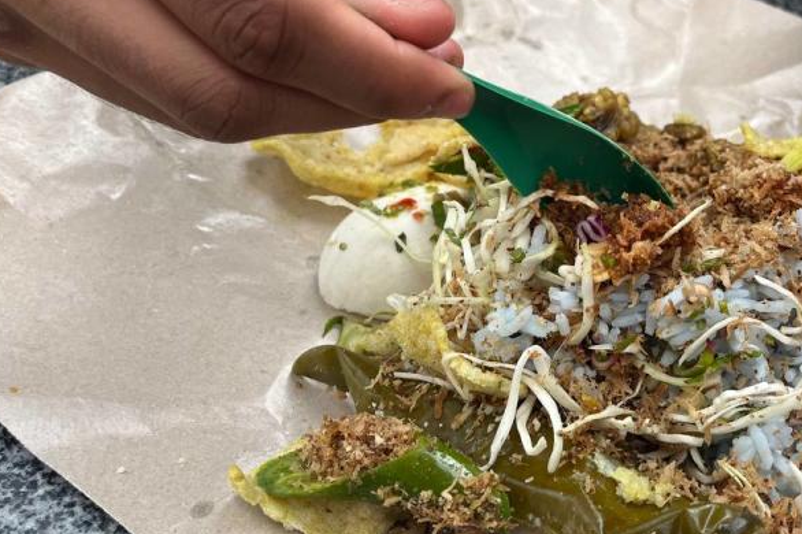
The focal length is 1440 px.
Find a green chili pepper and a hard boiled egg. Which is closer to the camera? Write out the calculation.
Green chili pepper: at (557, 489), depth ≈ 30.7 cm
Hard boiled egg: at (379, 252), depth ≈ 36.1 cm
Depths: 30.7 < 36.1
Closer to the camera: green chili pepper
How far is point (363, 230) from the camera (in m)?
0.364
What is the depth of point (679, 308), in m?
0.314
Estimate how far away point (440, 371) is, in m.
0.331
